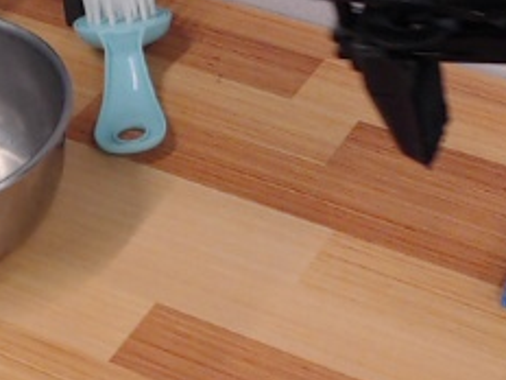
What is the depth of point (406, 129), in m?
0.416
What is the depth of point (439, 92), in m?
0.431
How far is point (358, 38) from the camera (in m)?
0.393
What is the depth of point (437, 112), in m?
0.431
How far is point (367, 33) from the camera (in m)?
0.393
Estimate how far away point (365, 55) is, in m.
0.394
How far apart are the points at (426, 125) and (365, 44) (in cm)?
4.1
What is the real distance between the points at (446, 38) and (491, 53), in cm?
1.4
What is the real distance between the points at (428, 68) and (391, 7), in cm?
3.1
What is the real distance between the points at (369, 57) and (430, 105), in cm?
3.7
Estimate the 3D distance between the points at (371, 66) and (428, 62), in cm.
2.7
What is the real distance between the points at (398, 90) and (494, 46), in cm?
3.2
